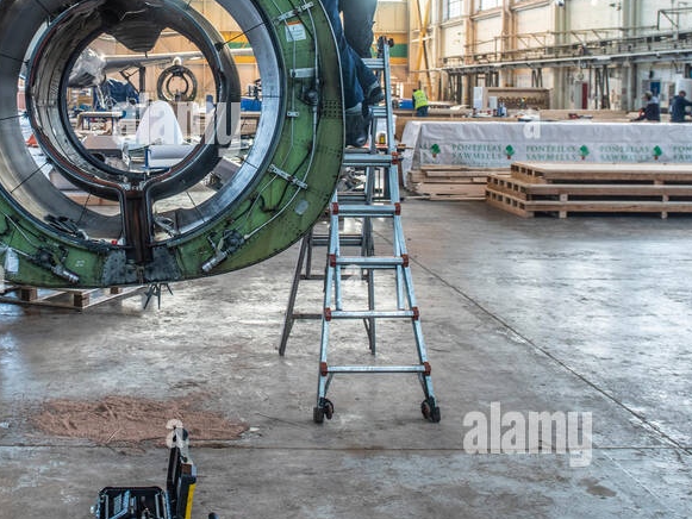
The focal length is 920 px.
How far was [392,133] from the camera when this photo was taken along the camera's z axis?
467 centimetres

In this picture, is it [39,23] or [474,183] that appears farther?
[474,183]

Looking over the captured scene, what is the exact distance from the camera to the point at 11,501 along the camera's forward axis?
10.5ft

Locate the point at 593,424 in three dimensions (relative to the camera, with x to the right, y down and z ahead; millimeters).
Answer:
(1069, 720, 4440)

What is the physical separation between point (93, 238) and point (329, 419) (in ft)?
5.25

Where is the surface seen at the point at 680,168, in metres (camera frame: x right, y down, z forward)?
(4.19, -1.21, 12.67)

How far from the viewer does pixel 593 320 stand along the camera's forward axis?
6.57 meters

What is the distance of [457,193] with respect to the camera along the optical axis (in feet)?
47.8

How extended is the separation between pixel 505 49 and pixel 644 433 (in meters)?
32.7

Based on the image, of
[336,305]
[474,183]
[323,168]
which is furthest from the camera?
[474,183]

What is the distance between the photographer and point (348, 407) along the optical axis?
14.8 feet

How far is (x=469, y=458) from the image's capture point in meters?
3.93

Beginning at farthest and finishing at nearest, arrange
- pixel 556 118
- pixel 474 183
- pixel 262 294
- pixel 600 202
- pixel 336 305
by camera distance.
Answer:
pixel 556 118 → pixel 474 183 → pixel 600 202 → pixel 262 294 → pixel 336 305

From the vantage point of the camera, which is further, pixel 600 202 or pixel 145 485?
pixel 600 202

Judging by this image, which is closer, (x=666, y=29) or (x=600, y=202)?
(x=600, y=202)

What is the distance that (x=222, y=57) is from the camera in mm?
3429

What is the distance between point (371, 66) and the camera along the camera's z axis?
14.6ft

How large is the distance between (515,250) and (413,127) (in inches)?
251

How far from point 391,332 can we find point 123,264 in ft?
10.7

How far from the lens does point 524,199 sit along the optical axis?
1240cm

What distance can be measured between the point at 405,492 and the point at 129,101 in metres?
27.7

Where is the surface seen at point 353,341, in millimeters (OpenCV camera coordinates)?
(25, 496, 5836)

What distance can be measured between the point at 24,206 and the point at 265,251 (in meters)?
0.87
